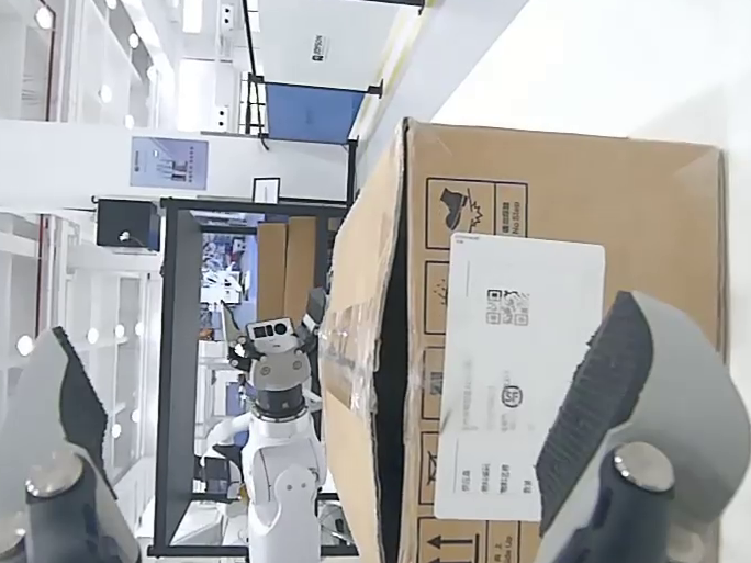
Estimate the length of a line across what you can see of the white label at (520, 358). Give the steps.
Actual size ≈ 14.6 cm
Edges: (510, 519), (528, 238)
Size in pixels = sqrt((528 - 510)^2 + (519 - 238)^2) = 282 px
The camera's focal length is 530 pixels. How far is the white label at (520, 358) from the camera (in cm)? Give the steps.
Depth = focal length * actual size / size in pixels = 530 * 14.6 / 282 = 27.4 cm
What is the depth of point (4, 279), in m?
4.957
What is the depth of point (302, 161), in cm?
406.1
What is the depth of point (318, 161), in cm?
409.0
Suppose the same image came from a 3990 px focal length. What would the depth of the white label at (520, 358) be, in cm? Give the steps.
Depth = focal length * actual size / size in pixels = 3990 * 14.6 / 282 = 206.6 cm
